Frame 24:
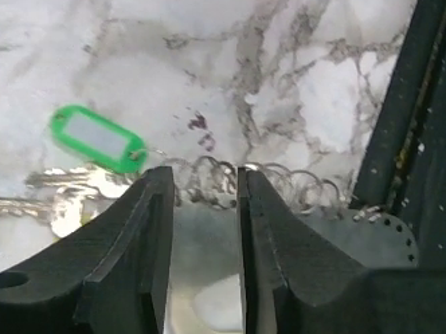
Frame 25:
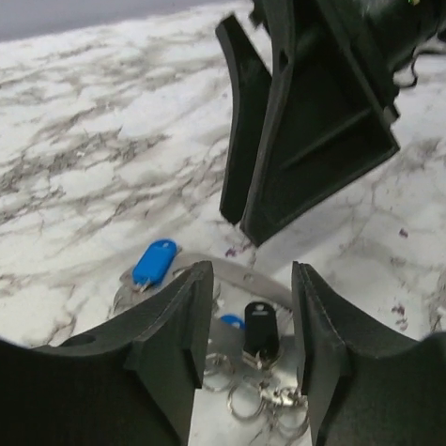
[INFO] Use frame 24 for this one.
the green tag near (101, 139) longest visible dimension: 4.9 centimetres
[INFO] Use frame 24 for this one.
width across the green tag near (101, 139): 2.2 centimetres
